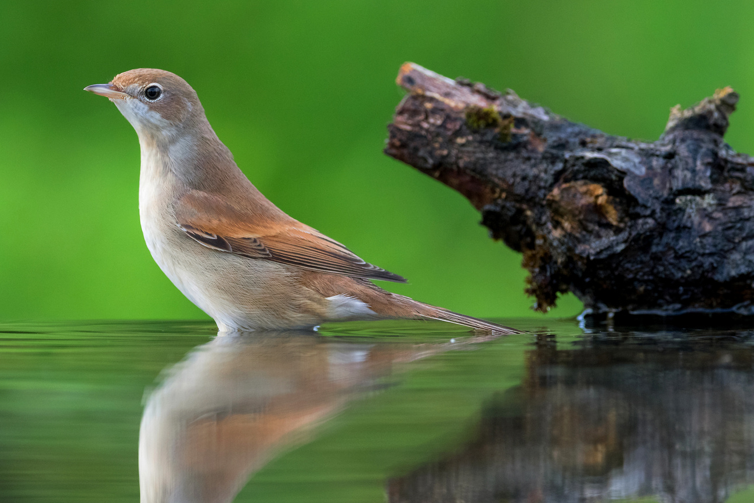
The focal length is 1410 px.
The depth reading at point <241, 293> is 388 millimetres.
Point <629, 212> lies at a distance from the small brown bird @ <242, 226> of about 109 millimetres.
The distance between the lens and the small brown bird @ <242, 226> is 397 millimetres.
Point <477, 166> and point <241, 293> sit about 84 millimetres from each other.
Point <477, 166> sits 419 millimetres from the camera.
